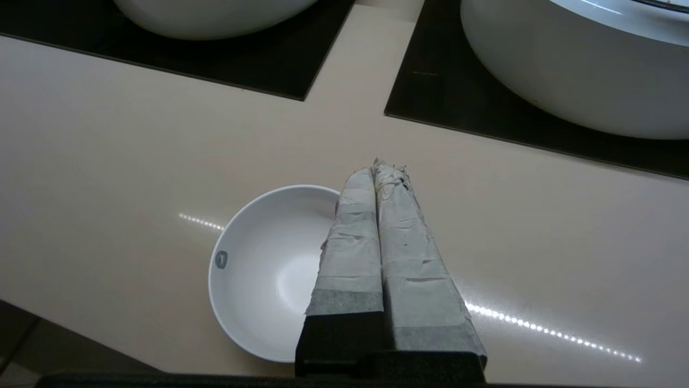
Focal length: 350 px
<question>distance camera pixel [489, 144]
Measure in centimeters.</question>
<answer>30.1cm.</answer>
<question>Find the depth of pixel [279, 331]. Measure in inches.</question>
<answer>9.2in.</answer>
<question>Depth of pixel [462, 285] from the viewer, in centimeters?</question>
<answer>24.9cm.</answer>
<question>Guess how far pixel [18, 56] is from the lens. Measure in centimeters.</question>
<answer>40.3cm.</answer>
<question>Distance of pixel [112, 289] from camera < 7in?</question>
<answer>No.</answer>
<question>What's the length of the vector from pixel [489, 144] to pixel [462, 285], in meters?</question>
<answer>0.128m.</answer>
